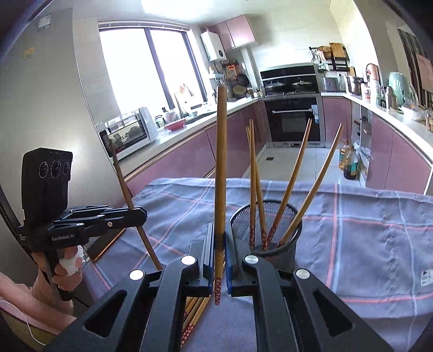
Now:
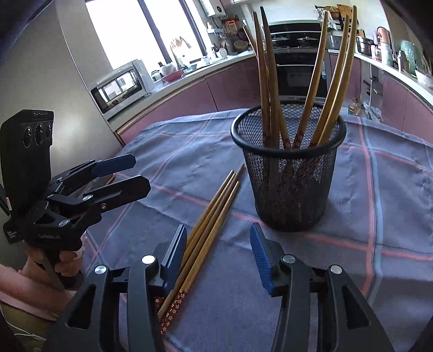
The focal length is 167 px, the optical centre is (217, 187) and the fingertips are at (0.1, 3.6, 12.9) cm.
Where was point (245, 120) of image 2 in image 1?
[236, 215]
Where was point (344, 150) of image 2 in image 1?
[317, 221]
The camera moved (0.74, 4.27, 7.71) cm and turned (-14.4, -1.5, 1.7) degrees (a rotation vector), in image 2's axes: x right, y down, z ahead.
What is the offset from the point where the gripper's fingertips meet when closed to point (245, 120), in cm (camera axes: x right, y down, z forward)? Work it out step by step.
Same point in image 1: (236, 215)
Lens distortion: too large to triangulate
Depth ≈ 13.3 cm
Right of the camera ≈ 2.4 cm
Down from the camera ≈ -5.7 cm
Offset = (right, down, depth) - fingertips = (2.4, -5.7, 13.3) - (0.1, 3.6, 12.9) = (2.3, -9.3, 0.4) cm
Between the fingers? no
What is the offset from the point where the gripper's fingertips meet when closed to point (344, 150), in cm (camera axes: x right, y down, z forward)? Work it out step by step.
Same point in image 1: (317, 221)
Lens distortion: too large to triangulate
Depth ≈ 17.9 cm
Right of the camera ≈ 17.9 cm
Down from the camera ≈ -5.3 cm
Offset = (right, down, depth) - fingertips = (17.9, -5.3, 17.9) - (0.1, 3.6, 12.9) = (17.8, -8.9, 5.0) cm
Between the fingers? no
